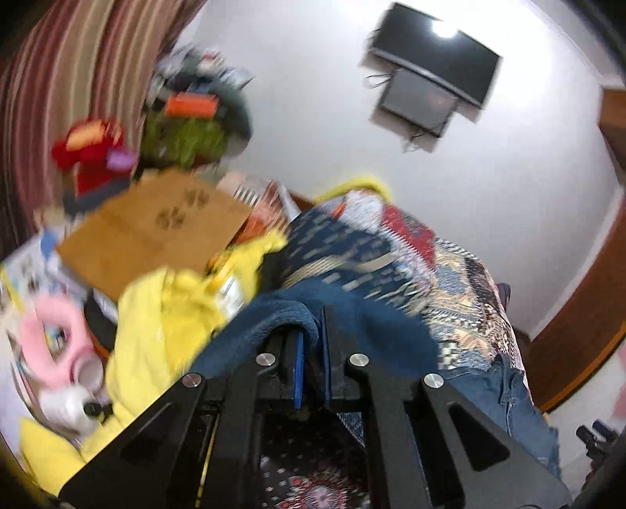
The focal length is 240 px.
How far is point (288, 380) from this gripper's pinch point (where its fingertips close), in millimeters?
61

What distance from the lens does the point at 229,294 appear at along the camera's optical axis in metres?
0.310

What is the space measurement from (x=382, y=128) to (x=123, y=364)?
4.681ft

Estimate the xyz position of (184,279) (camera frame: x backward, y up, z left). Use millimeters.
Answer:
(-323, -41, 192)

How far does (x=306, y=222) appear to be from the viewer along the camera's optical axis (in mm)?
308

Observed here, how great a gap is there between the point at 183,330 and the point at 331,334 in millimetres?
233

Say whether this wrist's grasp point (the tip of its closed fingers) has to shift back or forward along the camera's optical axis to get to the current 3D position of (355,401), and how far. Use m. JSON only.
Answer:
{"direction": "back", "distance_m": 0.068}

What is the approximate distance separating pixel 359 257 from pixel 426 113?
118.1 centimetres

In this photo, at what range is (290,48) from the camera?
3.413ft

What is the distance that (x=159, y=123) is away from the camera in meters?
0.952

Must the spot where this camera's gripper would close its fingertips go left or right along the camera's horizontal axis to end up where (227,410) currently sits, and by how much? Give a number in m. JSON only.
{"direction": "left", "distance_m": 0.023}

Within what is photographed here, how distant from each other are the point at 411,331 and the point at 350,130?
132.4 cm

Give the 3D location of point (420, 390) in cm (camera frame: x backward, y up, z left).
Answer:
(-6.2, -4.4, -3.5)

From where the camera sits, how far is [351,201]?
593mm

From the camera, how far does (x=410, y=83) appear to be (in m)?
0.955

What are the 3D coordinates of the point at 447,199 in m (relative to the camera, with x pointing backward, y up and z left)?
(-1.270, 0.318, -0.817)

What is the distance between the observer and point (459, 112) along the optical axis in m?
1.002

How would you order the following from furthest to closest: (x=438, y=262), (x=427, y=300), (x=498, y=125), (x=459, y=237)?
(x=459, y=237) → (x=498, y=125) → (x=438, y=262) → (x=427, y=300)

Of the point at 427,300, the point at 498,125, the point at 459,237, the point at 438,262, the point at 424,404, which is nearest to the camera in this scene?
the point at 424,404

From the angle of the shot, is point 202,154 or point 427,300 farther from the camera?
point 202,154

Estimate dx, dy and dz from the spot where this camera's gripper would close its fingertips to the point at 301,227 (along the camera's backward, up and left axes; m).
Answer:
(-0.168, 0.066, 0.014)

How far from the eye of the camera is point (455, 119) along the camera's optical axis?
1.031 meters

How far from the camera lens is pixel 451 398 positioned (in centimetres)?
5.4

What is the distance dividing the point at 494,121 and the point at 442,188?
577 mm

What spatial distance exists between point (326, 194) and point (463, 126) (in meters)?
0.958

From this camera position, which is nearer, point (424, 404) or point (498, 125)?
point (424, 404)

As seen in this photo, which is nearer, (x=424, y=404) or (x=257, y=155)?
(x=424, y=404)
